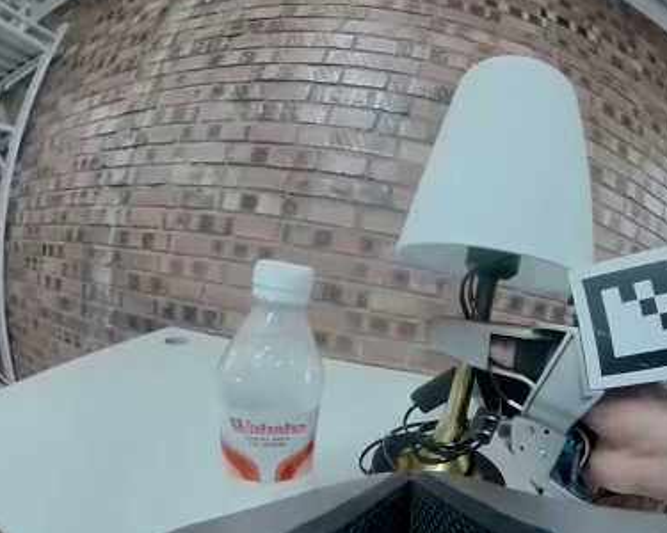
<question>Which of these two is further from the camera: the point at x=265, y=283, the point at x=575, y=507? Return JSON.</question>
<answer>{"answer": "point at x=265, y=283"}</answer>
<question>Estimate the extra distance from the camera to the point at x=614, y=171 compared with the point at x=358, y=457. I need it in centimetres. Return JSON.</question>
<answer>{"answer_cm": 23.1}</answer>
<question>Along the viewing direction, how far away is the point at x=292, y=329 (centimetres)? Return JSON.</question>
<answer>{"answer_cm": 14.2}</answer>
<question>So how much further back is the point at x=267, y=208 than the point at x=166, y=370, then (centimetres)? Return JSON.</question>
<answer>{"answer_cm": 22.1}</answer>
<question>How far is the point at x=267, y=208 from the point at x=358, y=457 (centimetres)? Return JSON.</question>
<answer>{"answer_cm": 58.3}</answer>
